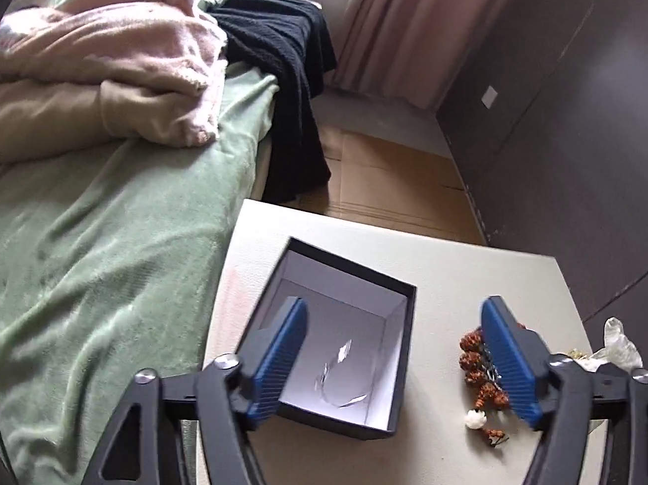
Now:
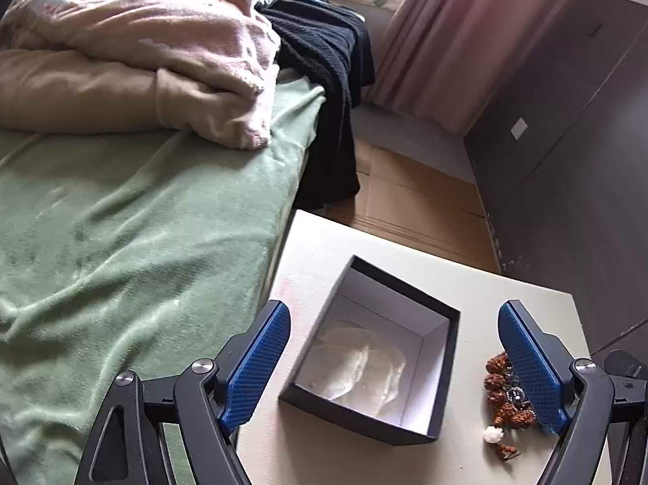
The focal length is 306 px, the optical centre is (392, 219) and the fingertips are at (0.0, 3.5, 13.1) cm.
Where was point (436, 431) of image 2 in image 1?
[395, 425]
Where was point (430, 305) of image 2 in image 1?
[382, 282]
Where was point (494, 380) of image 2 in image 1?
[469, 360]
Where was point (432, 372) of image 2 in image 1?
[392, 358]
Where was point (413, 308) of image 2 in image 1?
[363, 288]
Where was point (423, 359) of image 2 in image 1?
[386, 343]
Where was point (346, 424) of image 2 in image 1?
[305, 421]
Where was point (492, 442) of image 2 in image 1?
[475, 428]
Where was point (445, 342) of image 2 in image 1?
[403, 322]
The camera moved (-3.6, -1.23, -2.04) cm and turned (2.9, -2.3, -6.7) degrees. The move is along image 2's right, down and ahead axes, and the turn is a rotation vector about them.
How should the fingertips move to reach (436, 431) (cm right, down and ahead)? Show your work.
Same point in image 1: (395, 425)
Lens distortion: too large to triangulate
Estimated depth ≈ 16.3 cm
Right of the camera ≈ 2.9 cm
Down from the camera ≈ 13.8 cm
Offset = (right, down, depth) - fingertips = (2.9, 13.8, 16.3) - (0.0, 3.5, 13.1) = (2.9, 10.3, 3.2) cm
Would the fingertips close on that exact spot? no
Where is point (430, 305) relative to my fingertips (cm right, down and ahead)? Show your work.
Same point in image 1: (382, 282)
Lens distortion: small
Corrected for the turn = (382, 282) rotated by (-2.9, 2.3, 6.7) degrees = (386, 297)
Parallax in x = 386 - 430 = -44 px
Pixels from centre = 386 - 392 = -6 px
Depth = (focal length × move right - pixels from centre × move ahead) / parallax = (306 × (-3.6) - (-6) × (-2.04)) / (-44) = (-1101.6 - 12.24) / (-44) = -1113.84 / (-44) = 25.3 cm
Right of the camera ≈ 3.3 cm
Down from the camera ≈ 7.3 cm
Offset = (right, down, depth) - fingertips = (3.3, 7.3, 25.3) - (0.0, 3.5, 13.1) = (3.3, 3.8, 12.2) cm
Would the fingertips close on that exact spot? no
